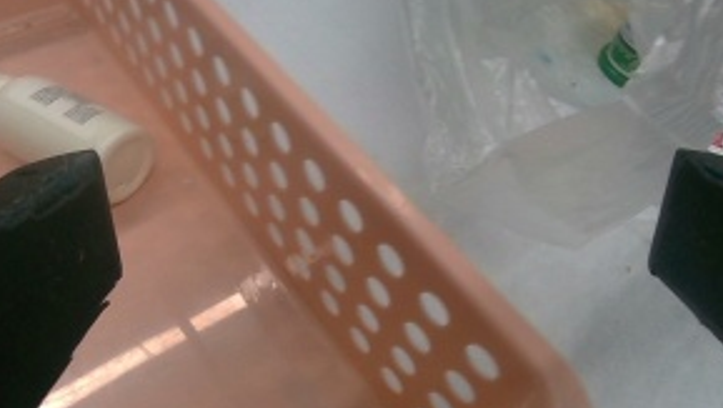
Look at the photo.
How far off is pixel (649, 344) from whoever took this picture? It's about 7.8 inches away.
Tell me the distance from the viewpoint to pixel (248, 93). That's 5.9 inches.
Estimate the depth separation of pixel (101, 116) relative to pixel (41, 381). My estimate is 4.8 inches.
